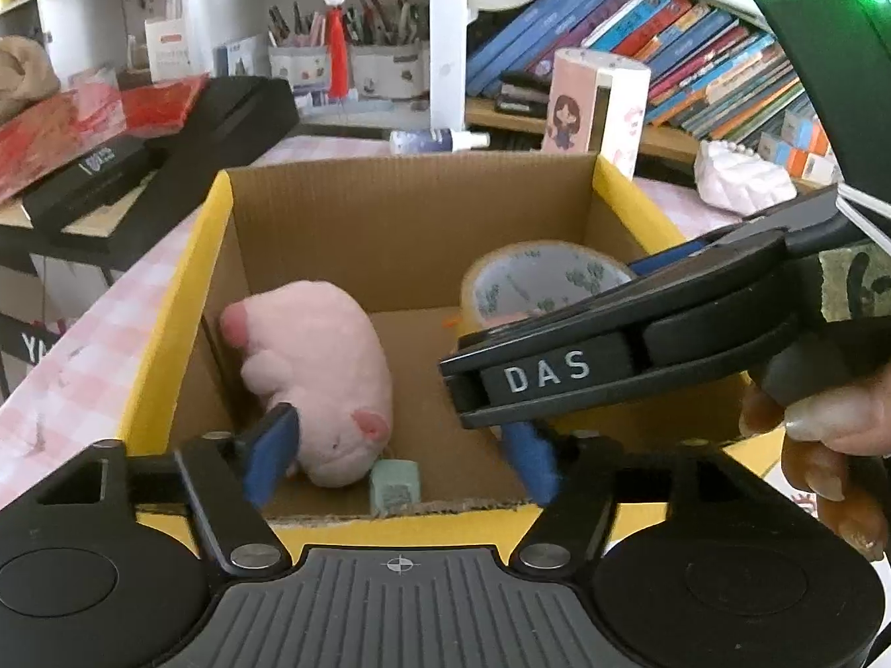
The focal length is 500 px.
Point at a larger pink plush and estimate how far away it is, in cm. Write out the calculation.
Position in the image: (321, 365)
Opposite edges: (279, 288), (363, 476)
Apparent size = sqrt((363 - 279)^2 + (476 - 288)^2) = 206 px
True size ≈ 9.9 cm
Distance from the camera = focal length * true size / apparent size = 500 * 9.9 / 206 = 24.0 cm
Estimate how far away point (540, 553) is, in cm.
6.0
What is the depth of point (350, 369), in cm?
22.7
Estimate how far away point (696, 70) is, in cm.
50.4
